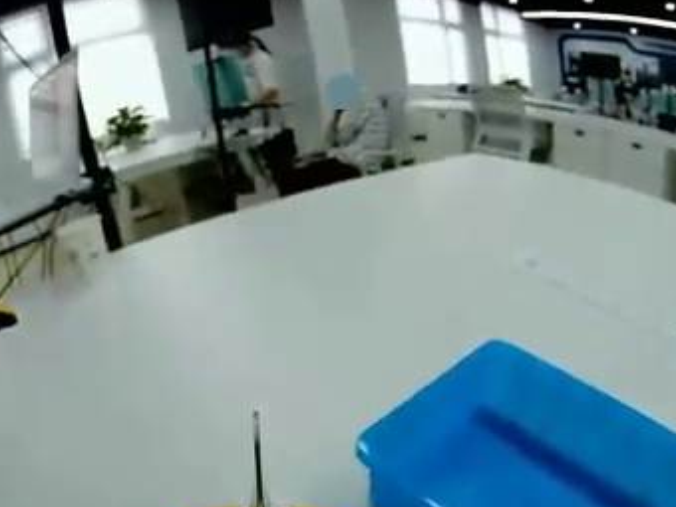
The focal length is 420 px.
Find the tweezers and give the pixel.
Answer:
(255, 484)

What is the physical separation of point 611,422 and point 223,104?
5.917 ft

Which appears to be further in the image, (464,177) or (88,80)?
(88,80)

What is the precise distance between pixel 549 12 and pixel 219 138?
20.203 feet

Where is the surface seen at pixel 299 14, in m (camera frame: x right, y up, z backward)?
(-0.314, 2.743, -4.259)

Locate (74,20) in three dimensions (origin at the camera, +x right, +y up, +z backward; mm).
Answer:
(-2423, 2448, -3117)

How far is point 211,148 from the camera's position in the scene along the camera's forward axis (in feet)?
6.489

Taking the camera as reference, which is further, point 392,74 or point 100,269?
point 392,74

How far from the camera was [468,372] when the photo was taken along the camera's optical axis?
230 millimetres

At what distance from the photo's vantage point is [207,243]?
597 millimetres

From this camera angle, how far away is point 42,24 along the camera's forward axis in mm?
2945

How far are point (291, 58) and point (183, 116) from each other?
134.8 centimetres

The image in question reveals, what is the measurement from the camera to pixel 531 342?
0.322m

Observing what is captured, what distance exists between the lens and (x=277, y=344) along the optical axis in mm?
346

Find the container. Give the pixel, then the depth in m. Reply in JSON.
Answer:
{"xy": [543, 494], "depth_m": 0.188}

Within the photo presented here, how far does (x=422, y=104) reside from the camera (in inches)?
127.83

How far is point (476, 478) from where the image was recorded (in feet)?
0.677

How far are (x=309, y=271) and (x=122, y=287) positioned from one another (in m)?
0.241

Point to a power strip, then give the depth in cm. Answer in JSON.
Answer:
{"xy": [603, 305], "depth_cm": 36.5}

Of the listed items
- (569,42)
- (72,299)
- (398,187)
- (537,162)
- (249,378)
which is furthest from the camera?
(569,42)
